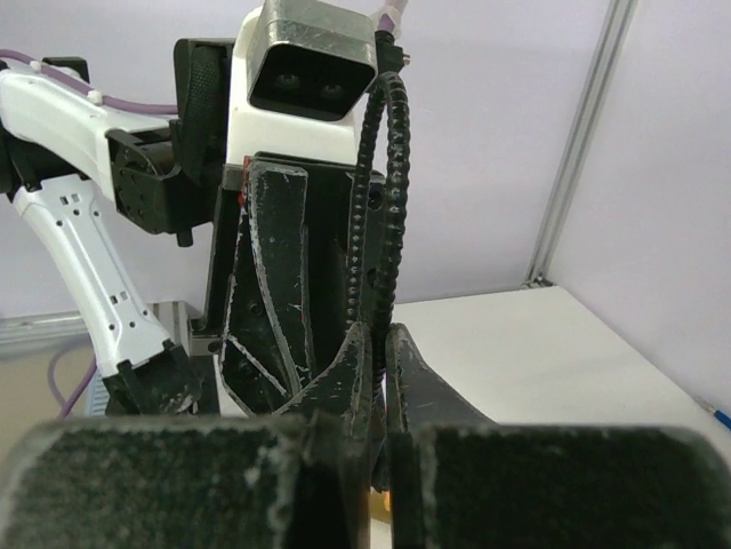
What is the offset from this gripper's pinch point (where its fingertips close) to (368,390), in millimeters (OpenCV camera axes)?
(-4, 4, -54)

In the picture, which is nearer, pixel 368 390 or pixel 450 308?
pixel 368 390

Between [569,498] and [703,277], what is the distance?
0.857m

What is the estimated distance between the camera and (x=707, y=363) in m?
0.731

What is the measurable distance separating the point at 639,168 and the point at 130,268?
84.9 cm

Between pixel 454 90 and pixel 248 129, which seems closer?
pixel 248 129

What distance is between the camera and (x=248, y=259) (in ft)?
0.657

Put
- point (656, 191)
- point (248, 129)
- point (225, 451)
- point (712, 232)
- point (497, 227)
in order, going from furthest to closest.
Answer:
point (497, 227) > point (656, 191) > point (712, 232) > point (248, 129) > point (225, 451)

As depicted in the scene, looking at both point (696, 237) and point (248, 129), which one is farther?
point (696, 237)

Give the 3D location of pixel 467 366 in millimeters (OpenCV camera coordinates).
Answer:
(160, 144, 765)

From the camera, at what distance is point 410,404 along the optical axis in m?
0.084

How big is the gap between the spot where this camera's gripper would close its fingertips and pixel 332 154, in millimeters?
92

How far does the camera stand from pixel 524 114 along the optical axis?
865 millimetres

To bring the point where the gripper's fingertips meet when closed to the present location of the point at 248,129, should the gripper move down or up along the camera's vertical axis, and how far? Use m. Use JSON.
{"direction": "up", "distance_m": 0.076}

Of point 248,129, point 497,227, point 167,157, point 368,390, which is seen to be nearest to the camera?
point 368,390

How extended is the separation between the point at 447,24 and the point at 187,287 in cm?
58.8

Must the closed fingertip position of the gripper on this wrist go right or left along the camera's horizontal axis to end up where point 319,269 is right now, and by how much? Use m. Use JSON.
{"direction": "left", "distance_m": 0.023}

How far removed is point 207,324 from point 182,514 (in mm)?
201

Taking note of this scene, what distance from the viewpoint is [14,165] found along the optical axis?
441mm

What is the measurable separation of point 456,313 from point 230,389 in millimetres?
709

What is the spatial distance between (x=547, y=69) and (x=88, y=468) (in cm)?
93.8

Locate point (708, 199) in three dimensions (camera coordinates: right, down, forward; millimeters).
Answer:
(509, -111, 705)

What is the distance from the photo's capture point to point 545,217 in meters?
1.009

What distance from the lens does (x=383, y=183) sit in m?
0.201

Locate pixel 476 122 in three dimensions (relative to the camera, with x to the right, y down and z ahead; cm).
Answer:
(19.3, -26.1, 84.2)

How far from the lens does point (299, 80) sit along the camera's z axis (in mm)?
183

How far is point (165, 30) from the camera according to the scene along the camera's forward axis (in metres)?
0.625
